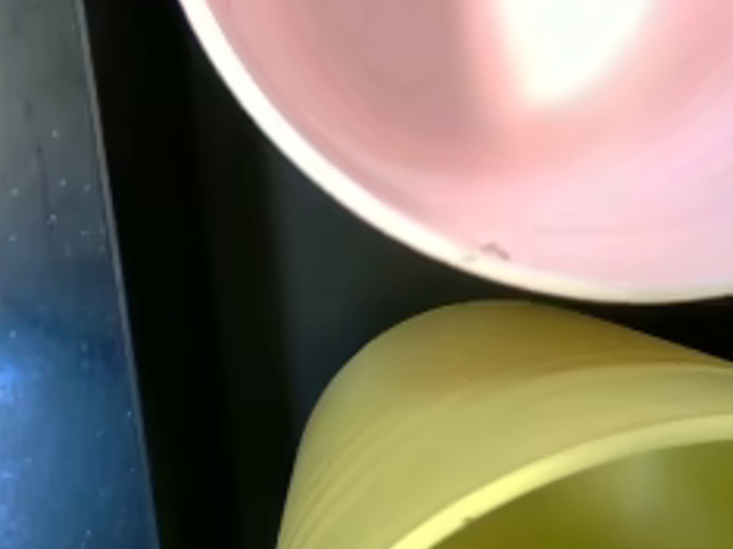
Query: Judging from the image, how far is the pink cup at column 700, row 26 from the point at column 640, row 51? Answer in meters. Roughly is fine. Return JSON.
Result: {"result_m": 0.01}
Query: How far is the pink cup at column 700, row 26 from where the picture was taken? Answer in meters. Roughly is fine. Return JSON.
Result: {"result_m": 0.15}
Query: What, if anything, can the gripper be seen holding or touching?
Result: Nothing that can be clearly seen
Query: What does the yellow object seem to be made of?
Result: Probably plastic
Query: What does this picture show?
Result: A close-up of a pink round container and a yellow one on a dark surface, with a bluish-grey speckled strip along the left side.
